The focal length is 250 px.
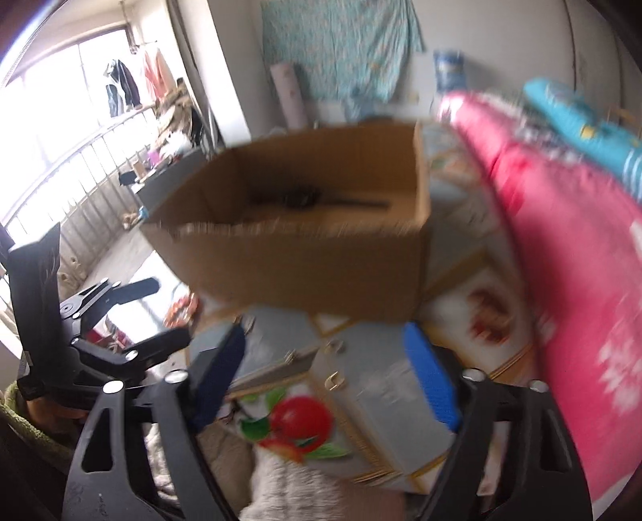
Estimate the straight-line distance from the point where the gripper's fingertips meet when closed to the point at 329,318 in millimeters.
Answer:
100

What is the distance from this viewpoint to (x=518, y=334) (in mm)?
169

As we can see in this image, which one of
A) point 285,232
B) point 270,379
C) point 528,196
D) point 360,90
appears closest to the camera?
point 285,232

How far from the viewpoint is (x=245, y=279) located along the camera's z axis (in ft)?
0.714

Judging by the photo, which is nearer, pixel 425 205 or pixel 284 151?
pixel 425 205

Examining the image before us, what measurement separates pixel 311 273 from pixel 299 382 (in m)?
0.094

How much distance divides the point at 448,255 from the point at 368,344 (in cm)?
13.2

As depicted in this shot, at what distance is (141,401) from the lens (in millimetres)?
59

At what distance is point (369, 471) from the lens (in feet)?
0.421

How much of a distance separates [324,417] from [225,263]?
0.506 ft

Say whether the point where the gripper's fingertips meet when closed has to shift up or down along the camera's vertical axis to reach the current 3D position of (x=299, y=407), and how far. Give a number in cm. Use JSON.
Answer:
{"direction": "down", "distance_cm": 8.0}

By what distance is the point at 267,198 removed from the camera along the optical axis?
385 millimetres

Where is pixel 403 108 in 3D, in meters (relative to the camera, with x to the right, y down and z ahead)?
(0.633, -1.306, 1.710)

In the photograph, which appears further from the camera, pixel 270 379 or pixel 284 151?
pixel 284 151

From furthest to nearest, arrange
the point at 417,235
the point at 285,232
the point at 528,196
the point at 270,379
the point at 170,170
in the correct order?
the point at 170,170
the point at 528,196
the point at 270,379
the point at 285,232
the point at 417,235

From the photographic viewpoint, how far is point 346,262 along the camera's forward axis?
0.528 ft

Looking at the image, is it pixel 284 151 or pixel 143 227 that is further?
pixel 284 151

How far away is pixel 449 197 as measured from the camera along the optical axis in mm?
312

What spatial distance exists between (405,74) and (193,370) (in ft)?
7.238

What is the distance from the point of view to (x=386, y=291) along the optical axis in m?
0.173

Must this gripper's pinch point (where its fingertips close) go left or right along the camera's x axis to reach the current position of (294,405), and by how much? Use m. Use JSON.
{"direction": "left", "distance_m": 0.029}

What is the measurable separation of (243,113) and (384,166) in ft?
5.764

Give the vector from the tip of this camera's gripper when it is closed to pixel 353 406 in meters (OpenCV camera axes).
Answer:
(0.019, 0.075, 0.039)

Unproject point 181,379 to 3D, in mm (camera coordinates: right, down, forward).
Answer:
(-49, 39, 66)

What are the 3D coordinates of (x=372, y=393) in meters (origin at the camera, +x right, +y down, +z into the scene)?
(0.034, 0.102, 0.172)

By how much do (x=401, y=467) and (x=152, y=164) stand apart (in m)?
1.949

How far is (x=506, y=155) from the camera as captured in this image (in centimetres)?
33.3
